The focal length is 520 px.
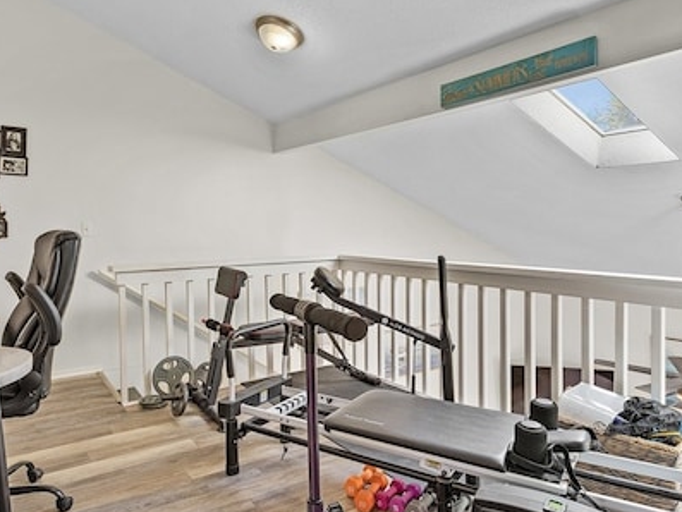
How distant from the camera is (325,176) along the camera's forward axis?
500 centimetres

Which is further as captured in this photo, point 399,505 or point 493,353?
point 493,353

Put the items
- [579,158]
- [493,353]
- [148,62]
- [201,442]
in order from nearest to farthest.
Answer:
1. [201,442]
2. [579,158]
3. [148,62]
4. [493,353]

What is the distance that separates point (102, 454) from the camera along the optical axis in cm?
257

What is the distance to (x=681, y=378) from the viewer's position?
164 inches

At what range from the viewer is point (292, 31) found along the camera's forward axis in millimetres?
2952

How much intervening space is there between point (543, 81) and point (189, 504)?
2.37 meters

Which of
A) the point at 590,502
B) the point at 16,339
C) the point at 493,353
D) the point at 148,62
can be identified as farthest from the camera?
the point at 493,353

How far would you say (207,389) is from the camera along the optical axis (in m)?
2.85

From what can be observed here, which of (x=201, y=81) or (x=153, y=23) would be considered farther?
(x=201, y=81)

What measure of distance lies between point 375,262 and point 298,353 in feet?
3.75

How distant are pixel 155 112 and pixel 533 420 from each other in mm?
3642

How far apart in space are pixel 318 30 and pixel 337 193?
2252 mm

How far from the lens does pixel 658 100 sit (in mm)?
2644

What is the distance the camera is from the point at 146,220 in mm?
4166

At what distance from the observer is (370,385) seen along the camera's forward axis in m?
2.95

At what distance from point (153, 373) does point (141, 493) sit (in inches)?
43.8

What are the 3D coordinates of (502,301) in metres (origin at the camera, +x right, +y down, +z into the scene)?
(0.75, 0.21, 2.51)

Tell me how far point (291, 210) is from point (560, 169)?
2337 millimetres

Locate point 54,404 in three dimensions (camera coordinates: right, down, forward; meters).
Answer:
(-1.84, 0.95, 3.28)

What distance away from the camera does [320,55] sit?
3.18 meters

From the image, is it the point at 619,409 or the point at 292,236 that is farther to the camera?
the point at 292,236

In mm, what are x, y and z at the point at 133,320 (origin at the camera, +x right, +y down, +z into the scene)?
(-1667, 509, 4099)
